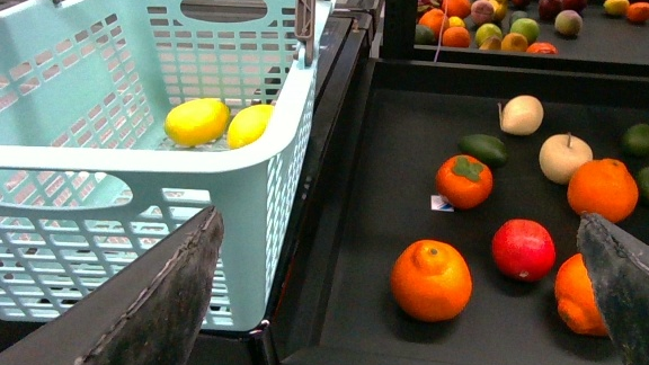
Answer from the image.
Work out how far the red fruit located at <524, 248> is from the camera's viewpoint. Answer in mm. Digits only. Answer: 557
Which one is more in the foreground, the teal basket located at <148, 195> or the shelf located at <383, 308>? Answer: teal basket
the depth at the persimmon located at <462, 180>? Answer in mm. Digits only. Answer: 678
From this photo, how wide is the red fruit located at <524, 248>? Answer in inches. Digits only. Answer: 3.1
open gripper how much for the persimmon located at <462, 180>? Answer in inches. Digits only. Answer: 3.3
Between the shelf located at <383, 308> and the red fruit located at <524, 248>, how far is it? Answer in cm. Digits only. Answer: 18.9
